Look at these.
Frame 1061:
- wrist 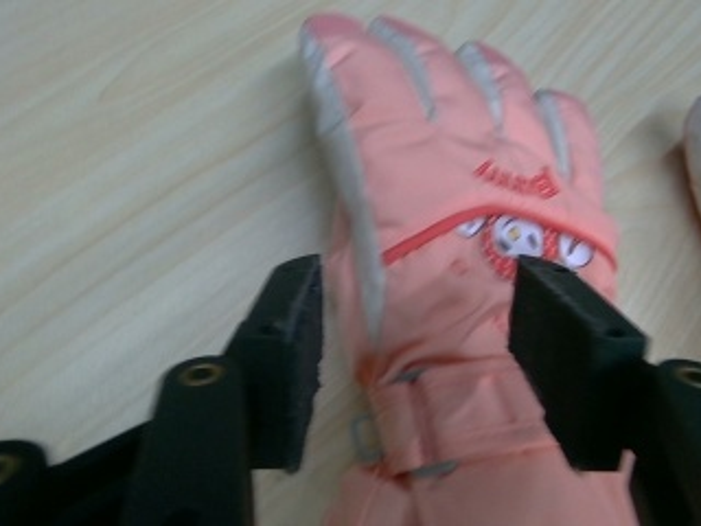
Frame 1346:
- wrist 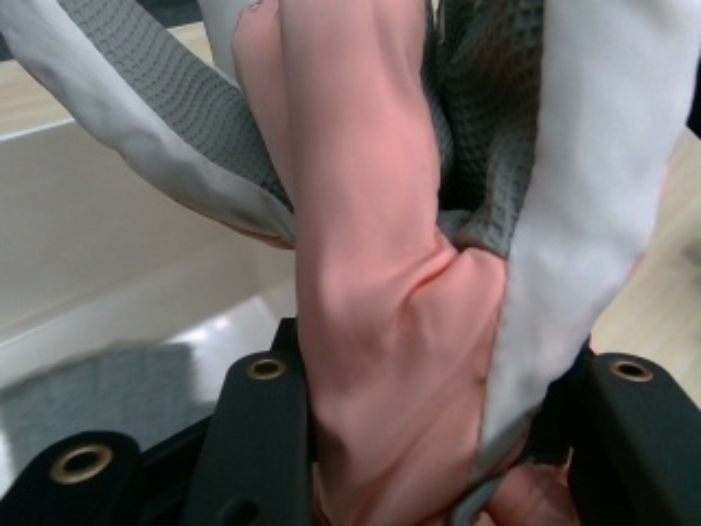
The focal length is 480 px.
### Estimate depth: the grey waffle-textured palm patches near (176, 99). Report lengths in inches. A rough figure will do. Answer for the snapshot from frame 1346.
approx. 4 inches

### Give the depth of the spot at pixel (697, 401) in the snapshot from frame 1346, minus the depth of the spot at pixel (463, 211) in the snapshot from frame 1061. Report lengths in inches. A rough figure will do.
9 inches

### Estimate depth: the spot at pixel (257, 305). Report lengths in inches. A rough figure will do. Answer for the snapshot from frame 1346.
approx. 13 inches

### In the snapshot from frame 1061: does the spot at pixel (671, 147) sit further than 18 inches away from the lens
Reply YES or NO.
NO

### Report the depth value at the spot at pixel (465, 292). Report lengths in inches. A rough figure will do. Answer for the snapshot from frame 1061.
approx. 5 inches

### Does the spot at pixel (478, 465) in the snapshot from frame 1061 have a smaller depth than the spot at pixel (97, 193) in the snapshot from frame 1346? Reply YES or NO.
YES

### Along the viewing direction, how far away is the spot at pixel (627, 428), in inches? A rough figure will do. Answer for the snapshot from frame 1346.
approx. 2 inches

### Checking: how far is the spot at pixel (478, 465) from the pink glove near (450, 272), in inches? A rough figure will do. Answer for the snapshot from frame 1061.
approx. 2 inches

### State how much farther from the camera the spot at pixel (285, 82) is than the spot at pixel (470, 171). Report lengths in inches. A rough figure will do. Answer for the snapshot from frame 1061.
approx. 2 inches

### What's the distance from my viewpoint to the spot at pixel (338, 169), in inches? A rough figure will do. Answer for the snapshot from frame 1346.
approx. 3 inches

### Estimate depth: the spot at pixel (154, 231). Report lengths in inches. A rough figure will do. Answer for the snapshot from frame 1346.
approx. 10 inches

